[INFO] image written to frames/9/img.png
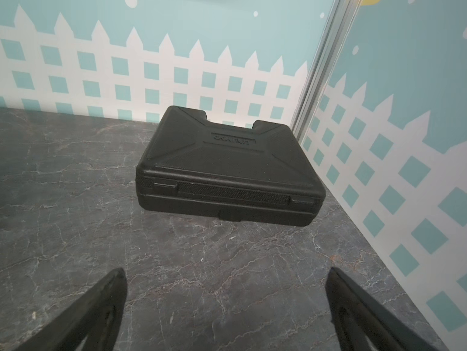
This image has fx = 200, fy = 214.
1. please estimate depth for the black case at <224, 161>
around 25.9 cm
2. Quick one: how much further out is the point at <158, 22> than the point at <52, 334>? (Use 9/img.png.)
around 31.0 cm
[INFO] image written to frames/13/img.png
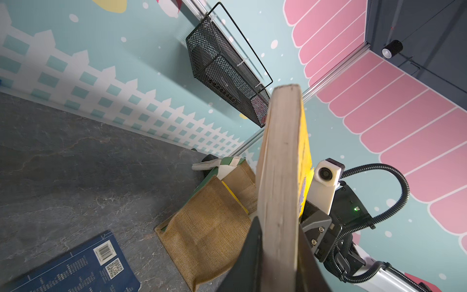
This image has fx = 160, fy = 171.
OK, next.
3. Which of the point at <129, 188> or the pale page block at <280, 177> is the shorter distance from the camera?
the pale page block at <280, 177>
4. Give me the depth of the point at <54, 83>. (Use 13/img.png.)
around 40.0 cm
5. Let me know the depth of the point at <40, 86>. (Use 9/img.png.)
around 39.5 cm
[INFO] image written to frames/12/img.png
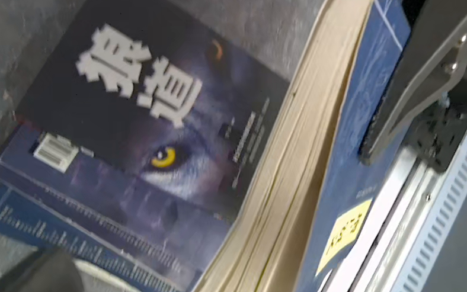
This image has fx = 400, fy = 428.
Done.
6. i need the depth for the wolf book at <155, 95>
around 35.6 cm
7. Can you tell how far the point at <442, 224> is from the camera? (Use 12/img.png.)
around 47.2 cm
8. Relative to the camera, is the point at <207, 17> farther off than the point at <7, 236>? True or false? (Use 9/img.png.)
true
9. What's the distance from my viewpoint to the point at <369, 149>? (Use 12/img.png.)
around 15.5 cm
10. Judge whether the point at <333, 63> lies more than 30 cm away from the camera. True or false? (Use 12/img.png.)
false
